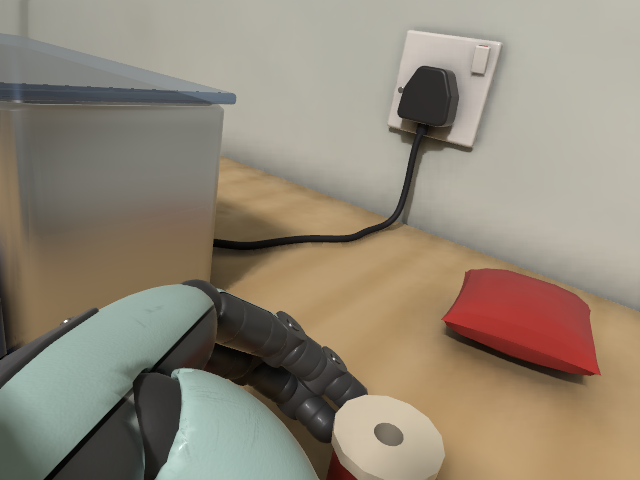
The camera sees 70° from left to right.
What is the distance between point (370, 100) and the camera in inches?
17.90

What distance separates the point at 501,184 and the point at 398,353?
21.8 cm

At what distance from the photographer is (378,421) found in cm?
13.8

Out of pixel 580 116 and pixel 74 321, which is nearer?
pixel 74 321

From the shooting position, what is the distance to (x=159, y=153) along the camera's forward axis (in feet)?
0.66

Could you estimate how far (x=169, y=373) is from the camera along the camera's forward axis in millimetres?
83

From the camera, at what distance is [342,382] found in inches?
6.14

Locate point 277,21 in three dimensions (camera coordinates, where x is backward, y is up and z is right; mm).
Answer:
(-499, 238, -46)

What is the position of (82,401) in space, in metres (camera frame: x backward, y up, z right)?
(-0.062, -0.022, -0.032)

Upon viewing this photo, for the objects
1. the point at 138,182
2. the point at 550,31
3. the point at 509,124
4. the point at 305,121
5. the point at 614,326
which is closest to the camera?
the point at 138,182

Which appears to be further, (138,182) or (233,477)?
(138,182)

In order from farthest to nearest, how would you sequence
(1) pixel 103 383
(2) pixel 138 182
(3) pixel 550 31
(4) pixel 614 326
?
(3) pixel 550 31 → (4) pixel 614 326 → (2) pixel 138 182 → (1) pixel 103 383

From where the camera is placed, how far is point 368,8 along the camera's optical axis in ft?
1.43

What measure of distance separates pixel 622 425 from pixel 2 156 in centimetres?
29.1

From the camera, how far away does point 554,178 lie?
14.71 inches

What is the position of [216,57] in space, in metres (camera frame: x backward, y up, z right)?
(-0.563, 0.224, -0.127)

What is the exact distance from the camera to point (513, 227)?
15.78 inches

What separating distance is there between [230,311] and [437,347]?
0.556 ft

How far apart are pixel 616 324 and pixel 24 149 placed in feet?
1.20

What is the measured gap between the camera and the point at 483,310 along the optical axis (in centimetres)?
25.0

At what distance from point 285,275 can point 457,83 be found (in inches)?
8.95

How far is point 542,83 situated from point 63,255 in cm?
35.7

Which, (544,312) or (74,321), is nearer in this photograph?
(74,321)
